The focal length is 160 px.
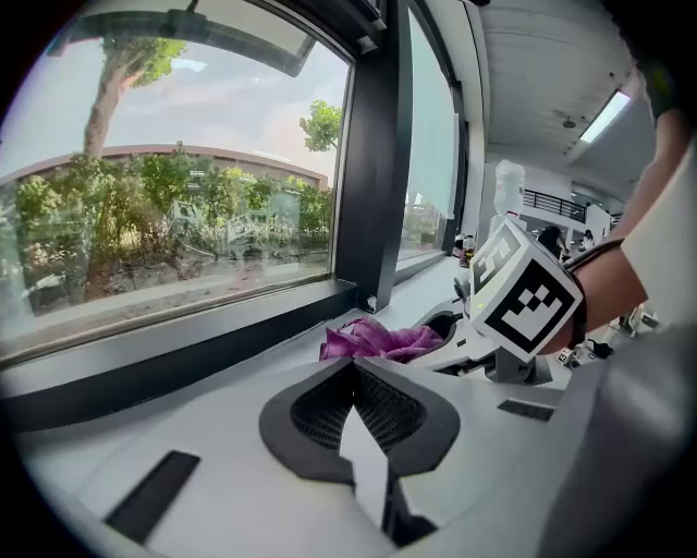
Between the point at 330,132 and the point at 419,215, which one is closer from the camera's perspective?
the point at 330,132

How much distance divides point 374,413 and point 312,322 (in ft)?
0.642

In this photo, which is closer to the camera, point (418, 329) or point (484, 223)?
point (418, 329)

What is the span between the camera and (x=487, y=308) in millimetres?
83

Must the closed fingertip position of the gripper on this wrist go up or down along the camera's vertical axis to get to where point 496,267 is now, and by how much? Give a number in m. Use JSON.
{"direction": "up", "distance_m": 0.060}

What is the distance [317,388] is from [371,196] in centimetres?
30.3

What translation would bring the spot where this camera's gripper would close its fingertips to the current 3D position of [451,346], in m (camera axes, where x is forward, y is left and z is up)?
(0.023, -0.086, -0.011)

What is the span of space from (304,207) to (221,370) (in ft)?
0.957

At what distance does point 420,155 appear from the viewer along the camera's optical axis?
65.1 cm

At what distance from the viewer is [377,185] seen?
0.903ft

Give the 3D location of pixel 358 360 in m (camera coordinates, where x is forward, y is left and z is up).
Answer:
(0.098, -0.005, -0.053)

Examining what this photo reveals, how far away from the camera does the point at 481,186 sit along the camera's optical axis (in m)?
1.880

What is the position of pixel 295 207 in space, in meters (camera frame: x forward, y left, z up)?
(0.282, 0.100, 0.129)

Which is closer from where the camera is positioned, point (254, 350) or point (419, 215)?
point (254, 350)

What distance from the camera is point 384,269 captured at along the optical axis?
316mm

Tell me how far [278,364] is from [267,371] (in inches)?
0.64

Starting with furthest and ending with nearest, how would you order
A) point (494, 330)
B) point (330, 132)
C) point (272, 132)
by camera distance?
1. point (330, 132)
2. point (272, 132)
3. point (494, 330)

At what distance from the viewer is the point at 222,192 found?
0.184m

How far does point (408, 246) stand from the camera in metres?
0.785

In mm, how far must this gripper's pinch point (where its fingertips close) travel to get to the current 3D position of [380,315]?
234

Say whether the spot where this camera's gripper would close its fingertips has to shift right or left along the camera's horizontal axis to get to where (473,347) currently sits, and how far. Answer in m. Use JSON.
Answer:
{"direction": "right", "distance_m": 0.092}

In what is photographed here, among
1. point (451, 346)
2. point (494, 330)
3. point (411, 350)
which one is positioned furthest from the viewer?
point (411, 350)

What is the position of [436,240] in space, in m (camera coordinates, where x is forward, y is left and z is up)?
(1.285, -0.728, 0.314)

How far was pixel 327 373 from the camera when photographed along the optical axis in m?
0.082

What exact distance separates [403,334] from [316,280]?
21.4 centimetres

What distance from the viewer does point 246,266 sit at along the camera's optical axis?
0.242 m

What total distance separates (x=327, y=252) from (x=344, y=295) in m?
0.115
